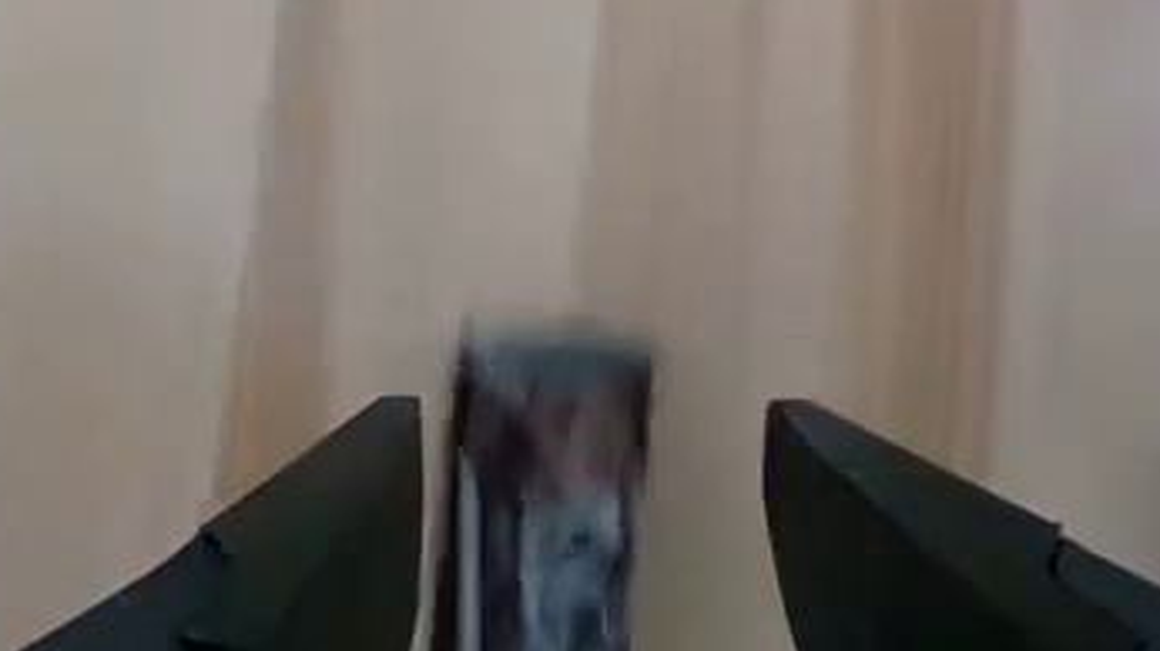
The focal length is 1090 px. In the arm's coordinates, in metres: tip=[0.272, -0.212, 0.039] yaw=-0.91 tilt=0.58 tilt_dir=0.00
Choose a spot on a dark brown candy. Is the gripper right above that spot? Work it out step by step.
Dark brown candy: pixel (541, 582)
Where the gripper would land: (481, 427)
Offset right in the image ≈ 0.007 m
Offset up in the image ≈ -0.020 m
Image right, in the arm's axes = (cos(yaw), sin(yaw)) = (cos(-0.91), sin(-0.91)) = (0.614, -0.790)
Image up, in the arm's axes = (-sin(yaw), cos(yaw)) = (0.790, 0.614)
Move = offset right × image right + offset up × image up = 0.007 × (0.614, -0.790) + (-0.020) × (0.790, 0.614) = (-0.012, -0.018) m
Target = tip + move = (0.272, -0.212) + (-0.012, -0.018) = (0.260, -0.230) m
Distance to move = √((-0.012)² + (-0.018)²) = 0.022 m
Lined up (within 0.02 m)? 0.022 ≥ 0.02, so no
